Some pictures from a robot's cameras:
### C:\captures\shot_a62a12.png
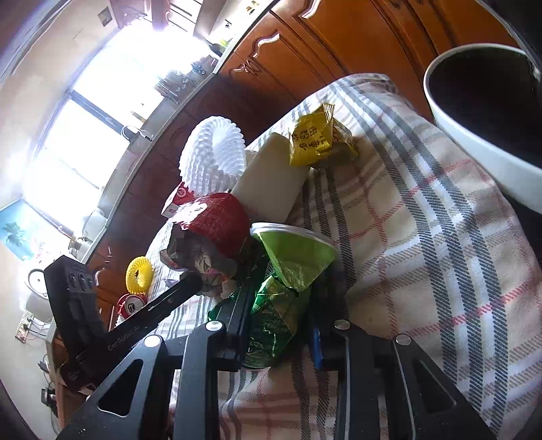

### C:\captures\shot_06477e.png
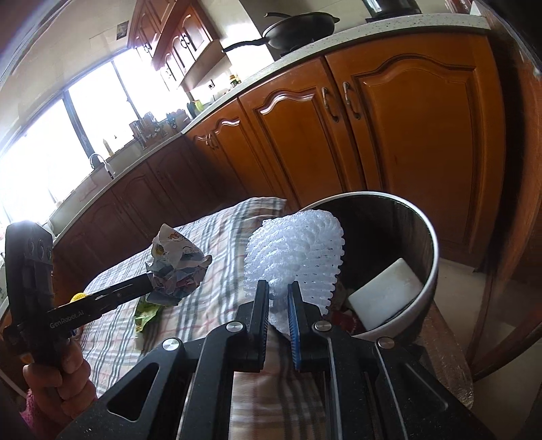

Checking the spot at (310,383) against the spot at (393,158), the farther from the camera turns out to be the spot at (393,158).
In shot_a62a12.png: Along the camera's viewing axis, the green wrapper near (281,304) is 3.6 inches out.
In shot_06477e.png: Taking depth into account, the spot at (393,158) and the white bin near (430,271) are 18.6 inches apart.
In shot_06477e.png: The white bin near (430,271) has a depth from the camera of 5.6 inches.
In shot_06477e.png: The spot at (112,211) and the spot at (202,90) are 59.5 inches apart.
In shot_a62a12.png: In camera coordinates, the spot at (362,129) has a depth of 6.0 inches.
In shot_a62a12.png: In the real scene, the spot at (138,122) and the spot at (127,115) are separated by 6.3 inches, point to point.
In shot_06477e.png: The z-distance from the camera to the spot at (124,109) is 59.0 inches.
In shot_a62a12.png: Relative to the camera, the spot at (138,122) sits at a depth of 57.1 inches.
